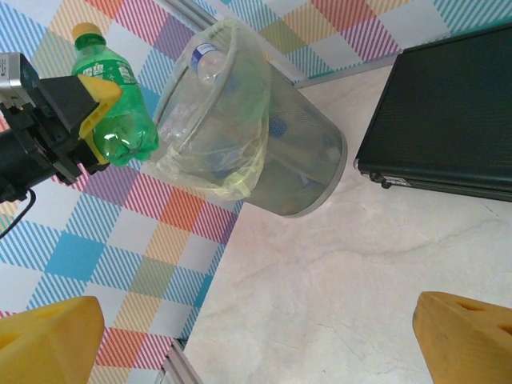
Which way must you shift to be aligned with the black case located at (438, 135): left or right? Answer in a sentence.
To grasp the black case located at (438, 135), the jaws have to slide right.
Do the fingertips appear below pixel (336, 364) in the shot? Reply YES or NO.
NO.
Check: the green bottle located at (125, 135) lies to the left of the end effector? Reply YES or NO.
YES
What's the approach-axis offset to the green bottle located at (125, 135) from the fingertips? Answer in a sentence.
To be level with the green bottle located at (125, 135), the gripper must still advance 24.0 cm.
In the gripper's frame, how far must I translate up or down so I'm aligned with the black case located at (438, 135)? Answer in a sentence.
The gripper's vertical error to the black case located at (438, 135), expressed in its own frame, is 3.2 cm down.
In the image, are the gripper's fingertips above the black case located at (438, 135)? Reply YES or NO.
NO.
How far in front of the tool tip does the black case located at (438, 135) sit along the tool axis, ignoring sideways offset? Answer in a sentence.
The black case located at (438, 135) lies ahead of the gripper tips, along the gripper axis, by 30.4 cm.
